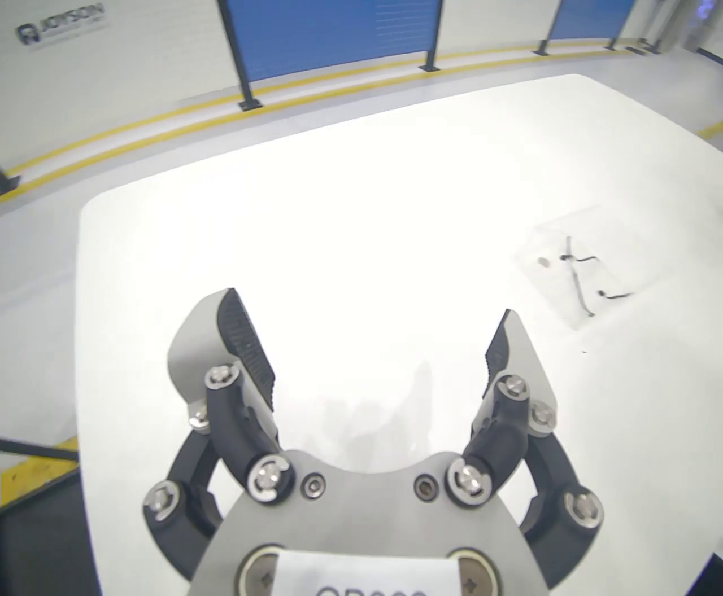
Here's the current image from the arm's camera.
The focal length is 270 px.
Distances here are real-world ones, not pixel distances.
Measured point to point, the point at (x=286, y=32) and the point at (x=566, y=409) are 212.9 cm apart.
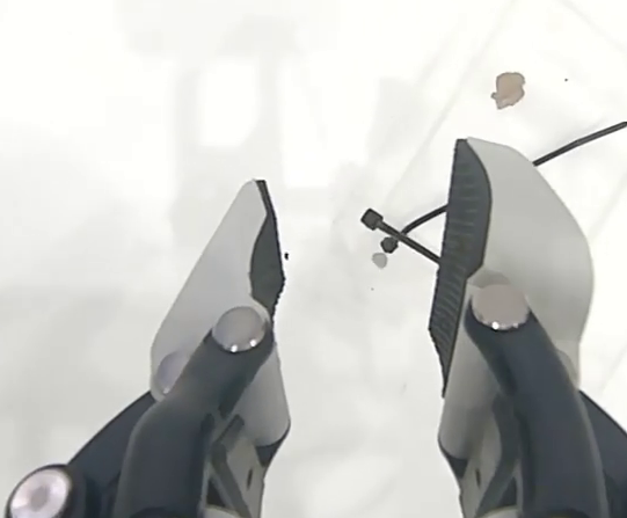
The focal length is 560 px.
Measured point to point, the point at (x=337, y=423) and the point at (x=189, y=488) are 15.8 cm apart.
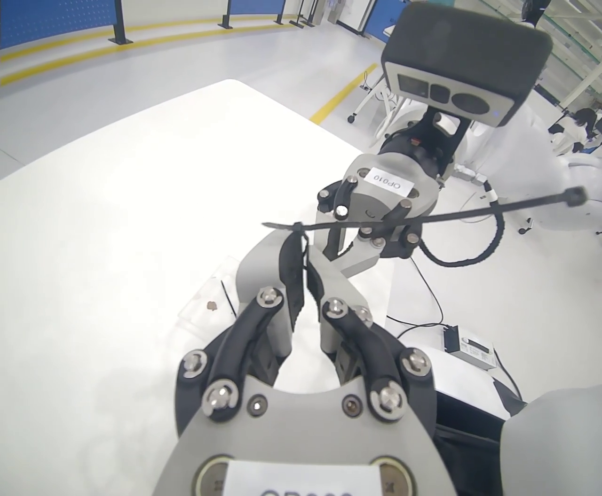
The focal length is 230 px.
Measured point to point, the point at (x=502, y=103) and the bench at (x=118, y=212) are 41.5 cm apart.
